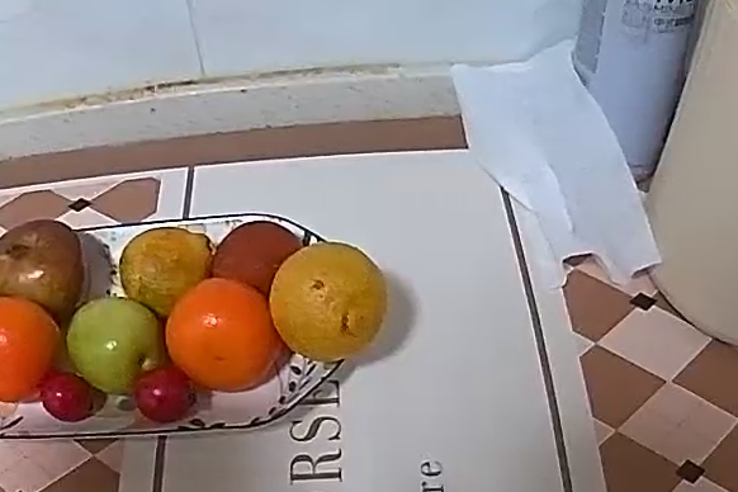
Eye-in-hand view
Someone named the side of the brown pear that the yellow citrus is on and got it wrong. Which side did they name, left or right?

left

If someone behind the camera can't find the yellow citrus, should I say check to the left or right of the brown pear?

right

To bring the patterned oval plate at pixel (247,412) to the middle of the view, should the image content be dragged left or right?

right

